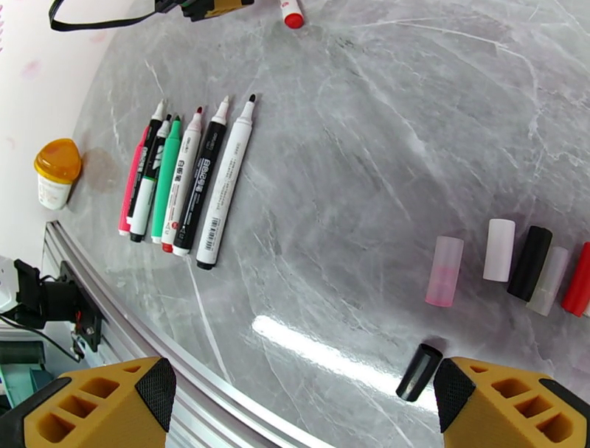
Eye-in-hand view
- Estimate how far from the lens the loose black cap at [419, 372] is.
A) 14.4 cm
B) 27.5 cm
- A
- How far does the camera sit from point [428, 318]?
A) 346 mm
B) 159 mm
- B
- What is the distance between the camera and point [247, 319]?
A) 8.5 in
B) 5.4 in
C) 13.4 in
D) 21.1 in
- A
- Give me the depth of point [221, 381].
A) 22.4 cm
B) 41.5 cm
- A
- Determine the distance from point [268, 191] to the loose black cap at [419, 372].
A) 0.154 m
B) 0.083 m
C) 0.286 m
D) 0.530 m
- A
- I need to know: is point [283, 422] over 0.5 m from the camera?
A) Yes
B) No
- B
